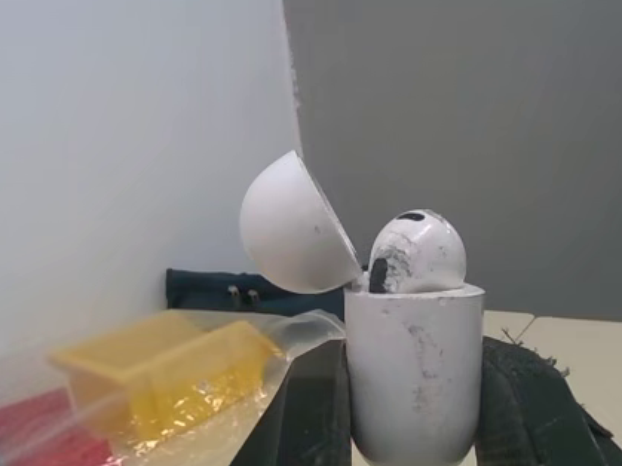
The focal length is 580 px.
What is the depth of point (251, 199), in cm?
8.5
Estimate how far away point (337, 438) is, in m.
0.071
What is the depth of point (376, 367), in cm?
8.1
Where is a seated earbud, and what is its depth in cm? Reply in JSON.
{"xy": [417, 251], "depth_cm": 8.2}
